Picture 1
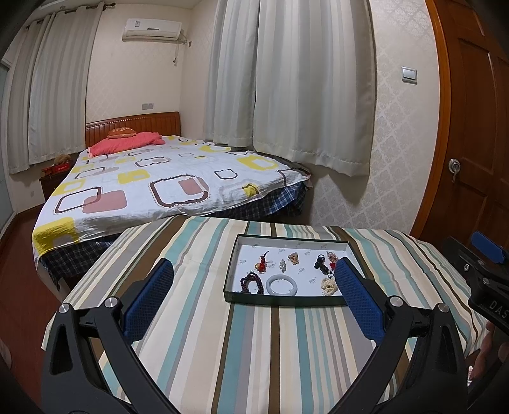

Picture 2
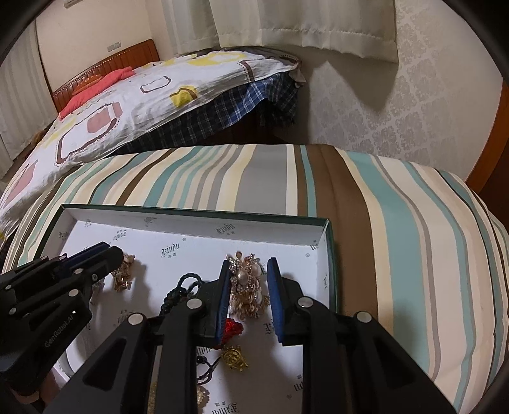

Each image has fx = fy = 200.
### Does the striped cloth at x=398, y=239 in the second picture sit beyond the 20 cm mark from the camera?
No

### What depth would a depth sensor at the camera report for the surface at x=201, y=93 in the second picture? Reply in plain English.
The depth at the surface at x=201, y=93 in the second picture is 49.2 cm.

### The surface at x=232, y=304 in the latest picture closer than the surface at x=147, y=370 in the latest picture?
No

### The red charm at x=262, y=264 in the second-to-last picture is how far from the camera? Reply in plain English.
The distance from the camera to the red charm at x=262, y=264 in the second-to-last picture comes out to 47.0 cm.

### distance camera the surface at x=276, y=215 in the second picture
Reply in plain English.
The surface at x=276, y=215 in the second picture is at a depth of 13.6 cm.

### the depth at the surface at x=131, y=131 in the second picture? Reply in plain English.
The depth of the surface at x=131, y=131 in the second picture is 43.9 cm.

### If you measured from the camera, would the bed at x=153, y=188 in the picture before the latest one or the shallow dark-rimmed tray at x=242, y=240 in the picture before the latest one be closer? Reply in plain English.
Looking at the bed at x=153, y=188 in the picture before the latest one and the shallow dark-rimmed tray at x=242, y=240 in the picture before the latest one, what sits nearer the lens is the shallow dark-rimmed tray.

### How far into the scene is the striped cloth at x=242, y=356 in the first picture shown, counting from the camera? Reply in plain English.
The striped cloth at x=242, y=356 in the first picture shown is at a depth of 25.6 cm.

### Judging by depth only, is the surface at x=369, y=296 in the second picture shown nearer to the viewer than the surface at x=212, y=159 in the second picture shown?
Yes

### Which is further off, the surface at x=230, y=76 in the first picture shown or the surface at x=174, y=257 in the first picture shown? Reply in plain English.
Looking at the surface at x=230, y=76 in the first picture shown and the surface at x=174, y=257 in the first picture shown, the one further back is the surface at x=230, y=76 in the first picture shown.

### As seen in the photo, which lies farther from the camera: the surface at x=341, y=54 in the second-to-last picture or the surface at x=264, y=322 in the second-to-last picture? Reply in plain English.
From the camera's viewpoint, the farther of the surface at x=341, y=54 in the second-to-last picture and the surface at x=264, y=322 in the second-to-last picture is the surface at x=341, y=54 in the second-to-last picture.

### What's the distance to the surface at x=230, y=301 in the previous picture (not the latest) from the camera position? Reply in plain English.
The surface at x=230, y=301 in the previous picture (not the latest) is at a depth of 36.8 cm.

